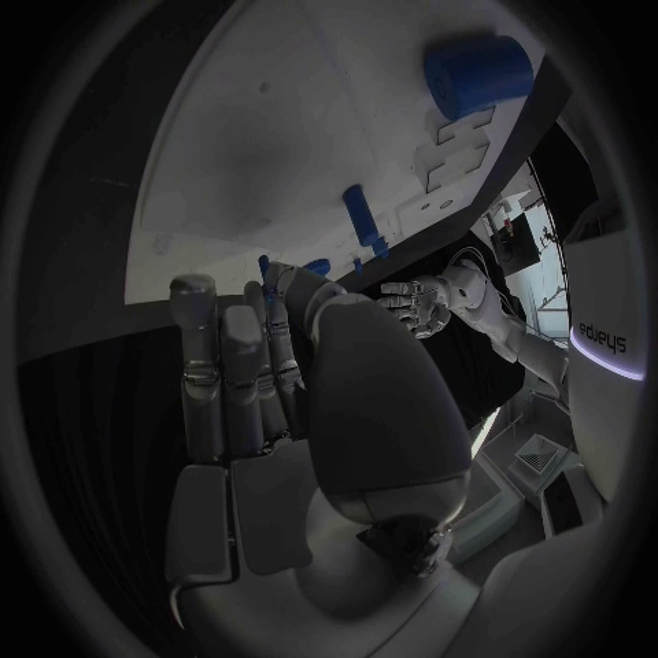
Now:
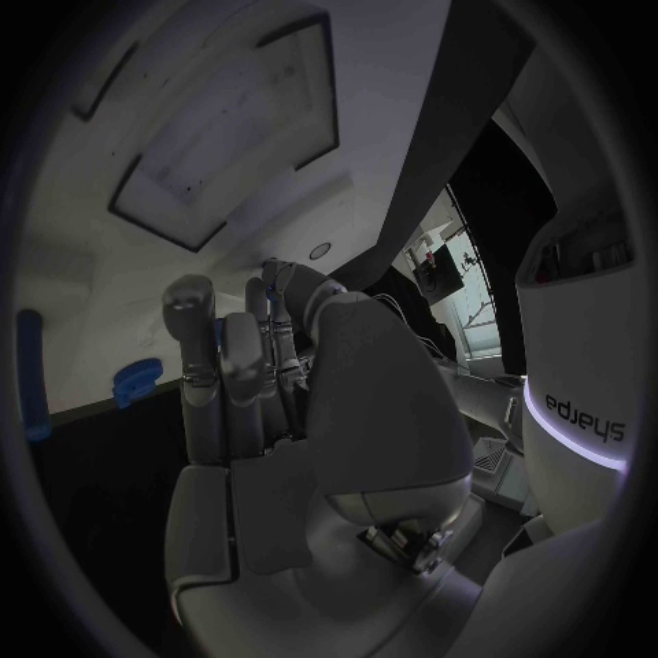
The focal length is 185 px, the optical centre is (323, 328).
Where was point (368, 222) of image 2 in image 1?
[469, 191]
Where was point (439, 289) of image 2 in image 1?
[515, 261]
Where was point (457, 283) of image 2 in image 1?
[533, 256]
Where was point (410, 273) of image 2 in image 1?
[487, 238]
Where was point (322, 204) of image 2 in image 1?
[456, 182]
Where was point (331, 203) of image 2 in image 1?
[459, 182]
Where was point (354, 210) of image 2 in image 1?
[466, 185]
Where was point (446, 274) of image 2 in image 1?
[523, 247]
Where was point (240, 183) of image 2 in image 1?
[448, 176]
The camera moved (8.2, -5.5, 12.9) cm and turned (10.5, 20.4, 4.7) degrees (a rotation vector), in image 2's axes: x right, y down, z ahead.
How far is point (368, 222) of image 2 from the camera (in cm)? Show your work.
Same point in image 1: (469, 191)
Lens distortion: too large to triangulate
Depth ≈ 18.1 cm
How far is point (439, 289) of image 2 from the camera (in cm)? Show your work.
Same point in image 1: (515, 261)
Lens distortion: too large to triangulate
Depth ≈ 155.6 cm
